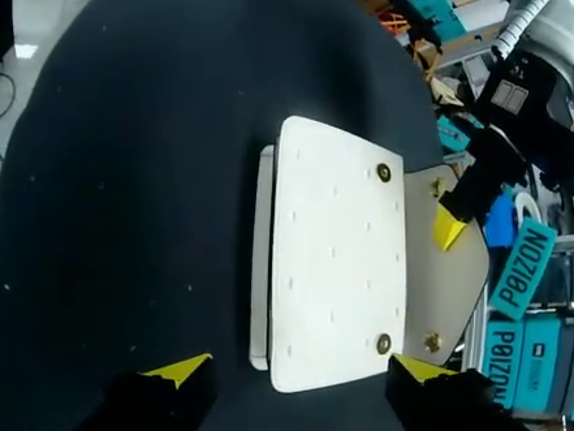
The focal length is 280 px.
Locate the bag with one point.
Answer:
(332, 257)

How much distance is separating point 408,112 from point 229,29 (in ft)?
1.25

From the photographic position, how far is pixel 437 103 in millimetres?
2199

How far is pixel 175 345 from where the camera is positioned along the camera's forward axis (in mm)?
171

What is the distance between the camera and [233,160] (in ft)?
0.76

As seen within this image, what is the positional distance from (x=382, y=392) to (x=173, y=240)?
0.33m

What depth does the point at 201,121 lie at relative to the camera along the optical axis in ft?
0.72

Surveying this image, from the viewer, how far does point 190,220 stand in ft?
0.65

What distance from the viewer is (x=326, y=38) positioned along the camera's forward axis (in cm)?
36.1

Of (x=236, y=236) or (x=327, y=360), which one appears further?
(x=236, y=236)

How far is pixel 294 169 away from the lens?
19.1 centimetres

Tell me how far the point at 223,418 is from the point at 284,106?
30.4 centimetres

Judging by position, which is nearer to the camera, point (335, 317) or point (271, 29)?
point (335, 317)

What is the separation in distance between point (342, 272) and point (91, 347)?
0.617ft

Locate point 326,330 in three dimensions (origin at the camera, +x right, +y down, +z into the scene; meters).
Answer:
(0.027, 0.080, 0.179)

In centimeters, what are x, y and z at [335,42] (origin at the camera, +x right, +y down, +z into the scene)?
(7.1, -28.1, 37.4)

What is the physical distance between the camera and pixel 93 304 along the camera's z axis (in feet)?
0.47

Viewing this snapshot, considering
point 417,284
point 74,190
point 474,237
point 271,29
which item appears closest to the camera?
point 74,190
